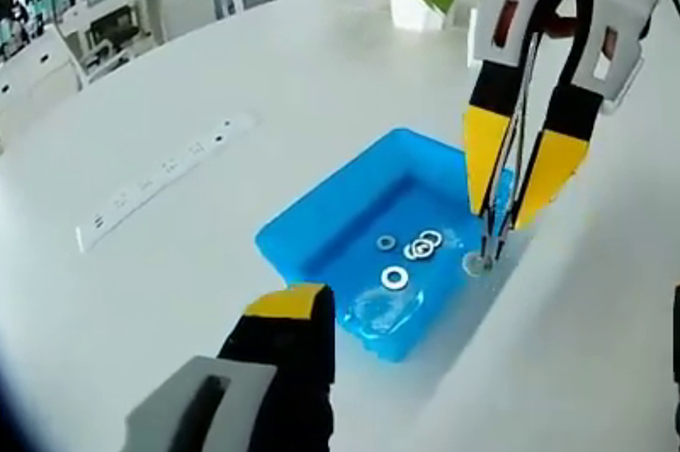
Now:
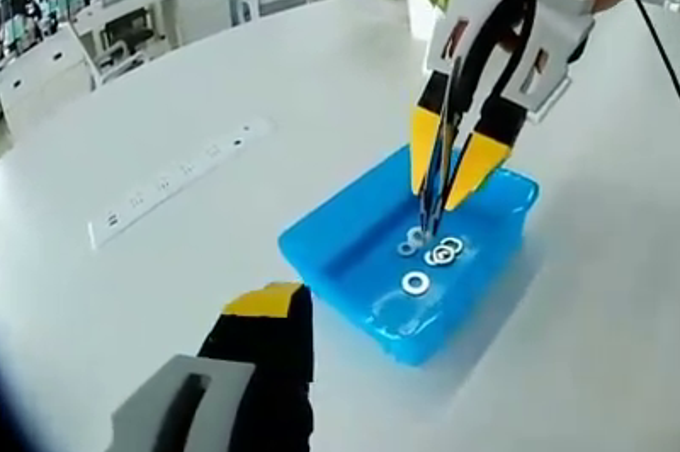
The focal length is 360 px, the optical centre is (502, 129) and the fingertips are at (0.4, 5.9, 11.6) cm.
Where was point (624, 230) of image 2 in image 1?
[612, 221]
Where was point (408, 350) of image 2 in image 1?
[389, 347]
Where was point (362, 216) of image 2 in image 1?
[340, 211]
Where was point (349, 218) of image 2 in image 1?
[326, 213]
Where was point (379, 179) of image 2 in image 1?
[358, 172]
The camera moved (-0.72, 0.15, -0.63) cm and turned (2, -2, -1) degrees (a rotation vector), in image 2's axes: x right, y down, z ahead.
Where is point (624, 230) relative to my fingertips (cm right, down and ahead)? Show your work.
In image 1: (612, 221)
Lens distortion: small
Corrected for the turn = (612, 221) rotated by (-2, 2, 1) degrees = (625, 238)
Parallax in y = 238 - 230 = 8 px, too small to triangulate
Depth ~ 31.6 cm
Right of the camera ~ 11.5 cm
Down from the camera ~ 9.5 cm
From the fingertips = (right, down, depth) - fingertips = (11.5, 9.5, 31.6) - (0.4, 5.9, 11.6) = (11.1, 3.6, 20.0) cm
Would the fingertips close on that exact spot? no
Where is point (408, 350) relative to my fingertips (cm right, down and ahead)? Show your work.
In image 1: (389, 347)
Lens distortion: too large to triangulate
Depth ~ 16.7 cm
Right of the camera ~ -5.2 cm
Down from the camera ~ 12.2 cm
From the fingertips = (right, down, depth) - fingertips = (-5.2, 12.2, 16.7) - (0.4, 5.9, 11.6) = (-5.6, 6.3, 5.1) cm
Would the fingertips close on that exact spot? no
